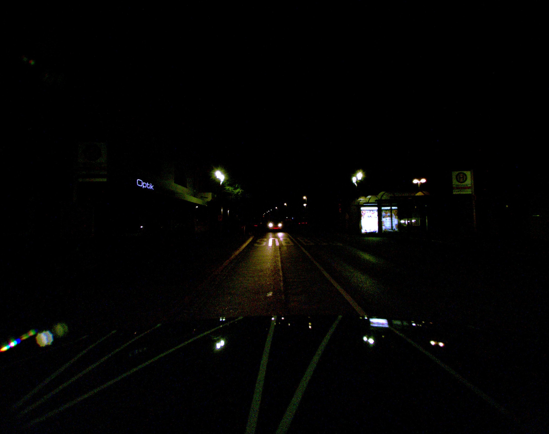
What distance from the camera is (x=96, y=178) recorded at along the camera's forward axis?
4737 millimetres

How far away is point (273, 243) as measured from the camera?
1227 cm

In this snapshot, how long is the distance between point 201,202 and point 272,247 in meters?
9.53

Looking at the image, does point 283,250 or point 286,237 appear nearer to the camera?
point 283,250

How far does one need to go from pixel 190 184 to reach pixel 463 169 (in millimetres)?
32433

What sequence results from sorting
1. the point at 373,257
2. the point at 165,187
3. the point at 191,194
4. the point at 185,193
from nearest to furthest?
1. the point at 373,257
2. the point at 165,187
3. the point at 185,193
4. the point at 191,194

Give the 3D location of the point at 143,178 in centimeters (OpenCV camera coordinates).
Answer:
(-780, -240, 1140)

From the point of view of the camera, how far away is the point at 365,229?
45.3 ft

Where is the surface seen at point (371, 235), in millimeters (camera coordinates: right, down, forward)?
(6809, 1175, 13731)

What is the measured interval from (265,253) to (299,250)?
1.67 m

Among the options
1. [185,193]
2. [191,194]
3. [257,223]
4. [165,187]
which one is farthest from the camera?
[257,223]

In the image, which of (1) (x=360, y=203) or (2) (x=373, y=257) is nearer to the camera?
(2) (x=373, y=257)

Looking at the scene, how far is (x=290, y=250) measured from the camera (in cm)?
949

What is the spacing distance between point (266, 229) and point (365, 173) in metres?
29.7

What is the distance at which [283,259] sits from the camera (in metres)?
7.59

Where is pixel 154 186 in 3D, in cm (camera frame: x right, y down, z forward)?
(-660, -176, 1048)

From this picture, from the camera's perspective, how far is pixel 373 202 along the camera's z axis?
1239 cm

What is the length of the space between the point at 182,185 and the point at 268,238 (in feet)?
29.1

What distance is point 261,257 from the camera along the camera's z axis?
8151 millimetres

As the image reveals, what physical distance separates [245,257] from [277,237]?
24.6 ft

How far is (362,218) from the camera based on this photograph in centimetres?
1376

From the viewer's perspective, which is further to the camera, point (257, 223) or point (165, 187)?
point (257, 223)

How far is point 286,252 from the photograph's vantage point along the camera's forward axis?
9174 mm
